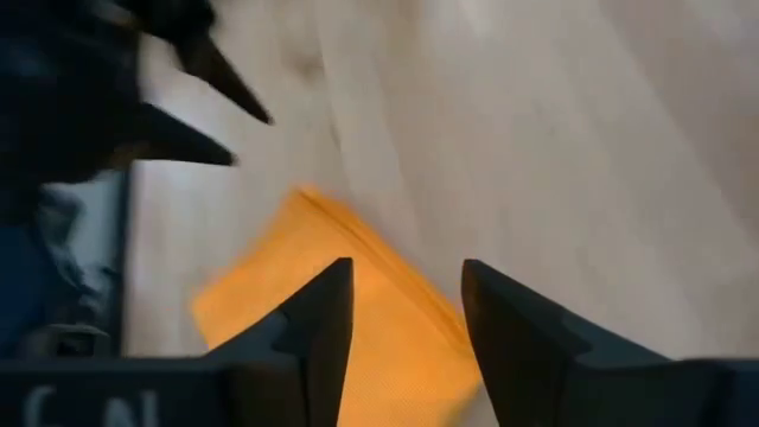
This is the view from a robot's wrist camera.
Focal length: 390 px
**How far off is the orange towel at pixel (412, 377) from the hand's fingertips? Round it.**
16 centimetres.

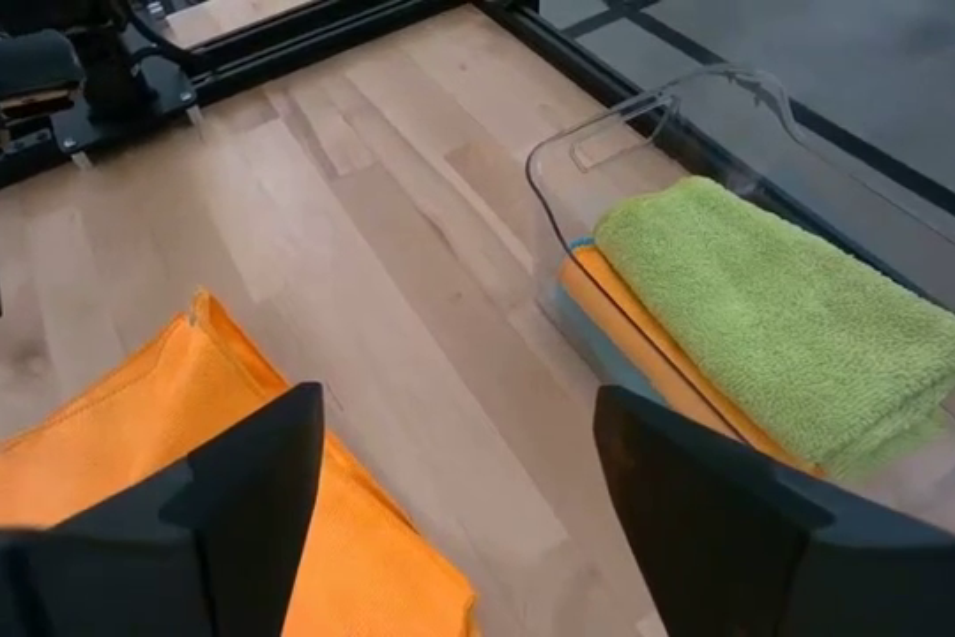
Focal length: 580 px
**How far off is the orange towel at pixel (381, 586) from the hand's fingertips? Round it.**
22 centimetres.

